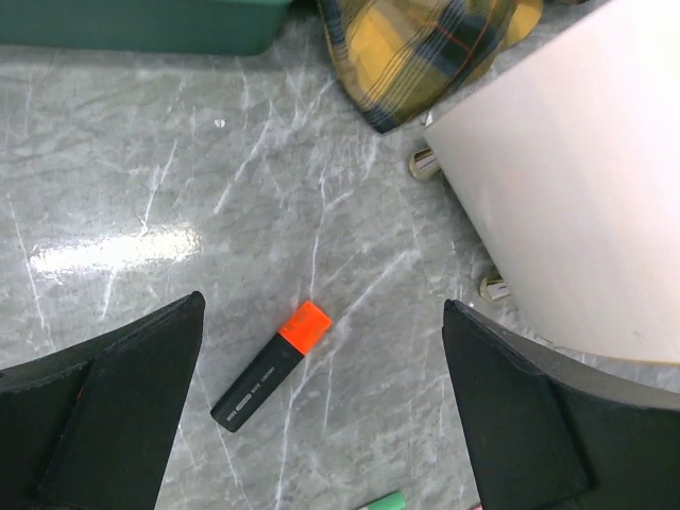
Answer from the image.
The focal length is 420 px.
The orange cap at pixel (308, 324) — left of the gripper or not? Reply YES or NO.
YES
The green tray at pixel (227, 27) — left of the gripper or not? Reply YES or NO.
YES
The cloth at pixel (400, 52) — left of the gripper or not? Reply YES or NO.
NO
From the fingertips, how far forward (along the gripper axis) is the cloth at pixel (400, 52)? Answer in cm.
24.2 centimetres forward.
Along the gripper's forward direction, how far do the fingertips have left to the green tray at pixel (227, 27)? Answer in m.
About 0.197 metres along the axis.
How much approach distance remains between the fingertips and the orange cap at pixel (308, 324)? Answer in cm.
Around 7.5 centimetres forward.
